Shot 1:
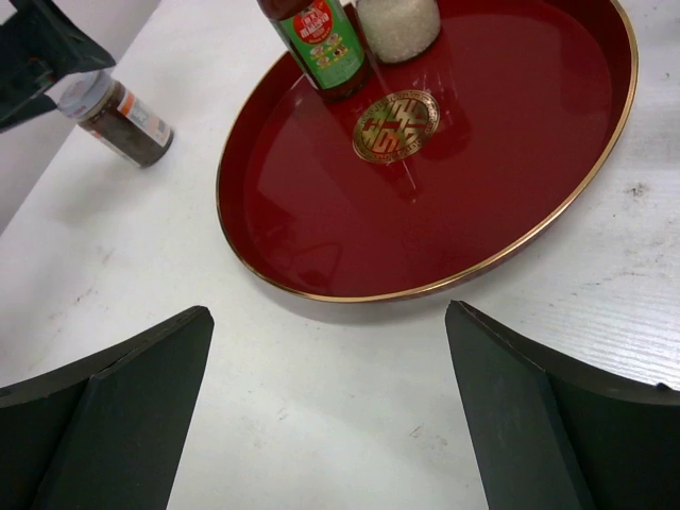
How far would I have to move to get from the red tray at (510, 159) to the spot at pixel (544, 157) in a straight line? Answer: Roughly 0.8 in.
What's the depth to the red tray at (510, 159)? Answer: Roughly 10.1 in.
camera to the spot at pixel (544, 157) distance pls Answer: Roughly 9.7 in.
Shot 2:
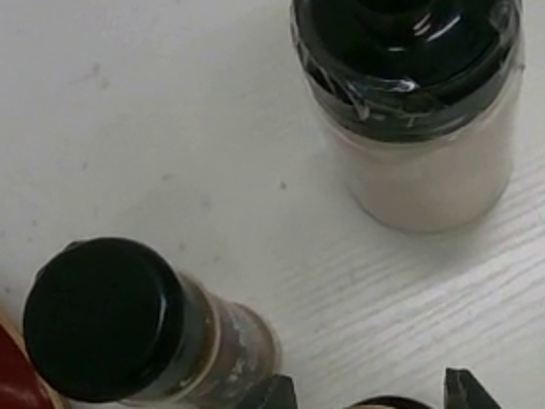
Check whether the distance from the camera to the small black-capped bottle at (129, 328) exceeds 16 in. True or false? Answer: False.
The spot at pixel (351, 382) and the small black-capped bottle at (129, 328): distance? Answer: Roughly 4.5 in.
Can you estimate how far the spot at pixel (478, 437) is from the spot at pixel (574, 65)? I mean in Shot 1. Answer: Roughly 10.1 in.
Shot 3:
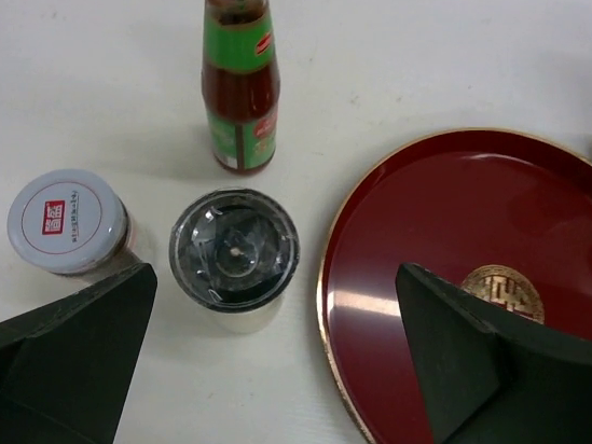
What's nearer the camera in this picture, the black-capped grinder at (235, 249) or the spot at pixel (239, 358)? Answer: The black-capped grinder at (235, 249).
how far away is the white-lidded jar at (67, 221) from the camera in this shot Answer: Roughly 9.3 in.
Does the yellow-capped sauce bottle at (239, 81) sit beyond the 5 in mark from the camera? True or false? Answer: True.
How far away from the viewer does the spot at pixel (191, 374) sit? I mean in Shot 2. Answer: Roughly 8.2 in.
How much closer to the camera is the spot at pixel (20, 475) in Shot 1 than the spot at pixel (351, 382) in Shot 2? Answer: 8.4 in.
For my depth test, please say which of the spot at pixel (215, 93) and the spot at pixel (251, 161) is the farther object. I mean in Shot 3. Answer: The spot at pixel (251, 161).
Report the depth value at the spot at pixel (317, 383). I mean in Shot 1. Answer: Roughly 10.1 in.
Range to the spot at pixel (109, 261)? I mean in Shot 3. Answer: Roughly 9.8 in.
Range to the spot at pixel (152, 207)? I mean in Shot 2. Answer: Roughly 12.4 in.
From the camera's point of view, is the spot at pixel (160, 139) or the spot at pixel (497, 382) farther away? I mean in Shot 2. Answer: The spot at pixel (160, 139).
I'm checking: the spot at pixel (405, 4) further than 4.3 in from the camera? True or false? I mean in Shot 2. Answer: True.
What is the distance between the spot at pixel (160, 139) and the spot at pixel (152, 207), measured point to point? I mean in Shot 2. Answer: Roughly 1.1 in.
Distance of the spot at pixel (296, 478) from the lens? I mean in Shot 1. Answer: Roughly 9.2 in.
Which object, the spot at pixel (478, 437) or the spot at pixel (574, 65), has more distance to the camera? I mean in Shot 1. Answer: The spot at pixel (574, 65).
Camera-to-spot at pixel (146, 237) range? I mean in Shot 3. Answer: Roughly 12.6 in.
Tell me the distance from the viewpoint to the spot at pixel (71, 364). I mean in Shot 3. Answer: Roughly 3.6 in.
